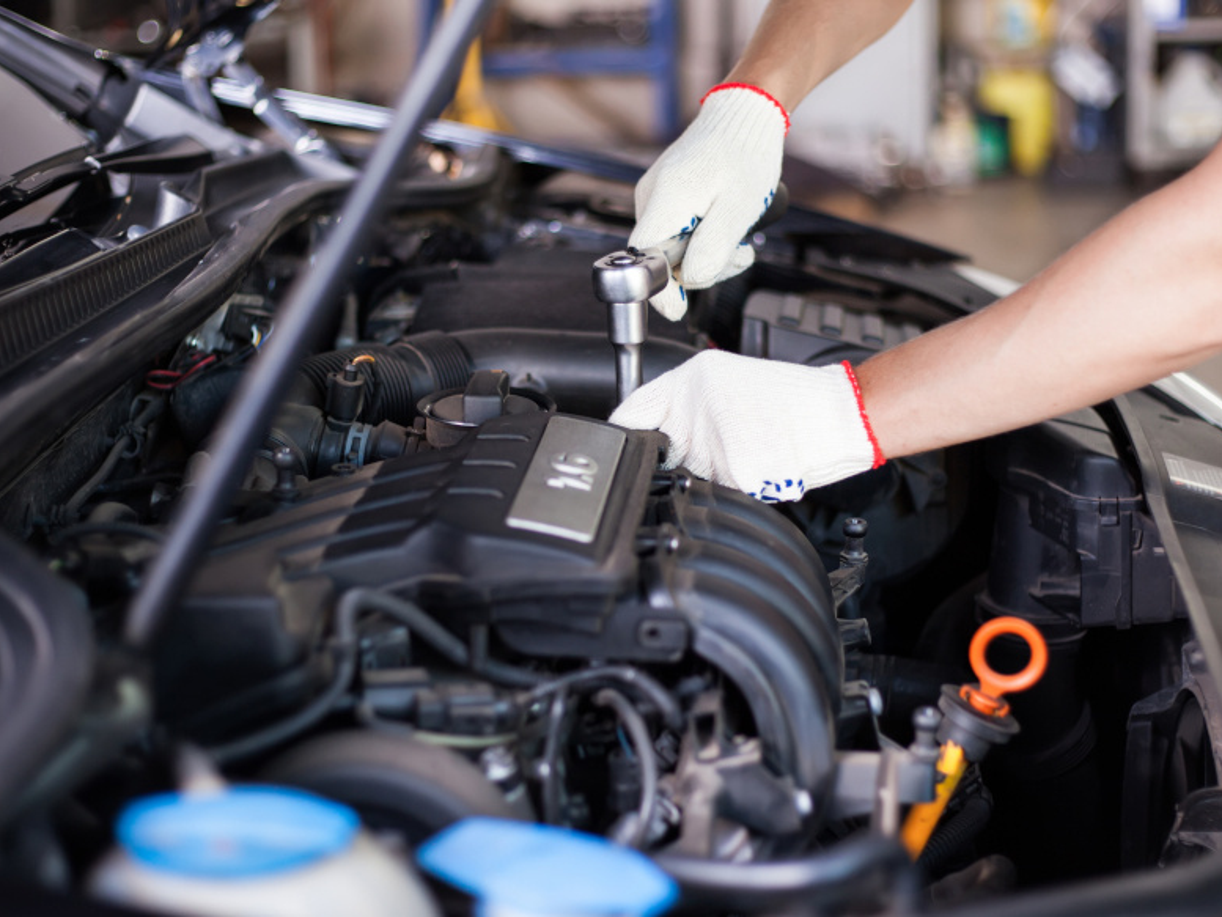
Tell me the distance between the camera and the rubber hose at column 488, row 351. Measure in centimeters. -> 135.3 cm
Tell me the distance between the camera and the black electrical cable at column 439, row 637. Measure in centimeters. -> 92.4 cm
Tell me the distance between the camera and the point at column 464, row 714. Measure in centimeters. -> 89.3 cm
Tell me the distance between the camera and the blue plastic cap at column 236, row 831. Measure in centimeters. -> 74.1 cm
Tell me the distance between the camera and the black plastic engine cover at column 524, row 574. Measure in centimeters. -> 92.5 cm
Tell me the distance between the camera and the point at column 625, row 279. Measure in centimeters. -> 113.3 cm
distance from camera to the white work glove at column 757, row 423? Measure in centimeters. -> 116.7 cm
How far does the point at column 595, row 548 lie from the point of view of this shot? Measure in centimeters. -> 93.2 cm
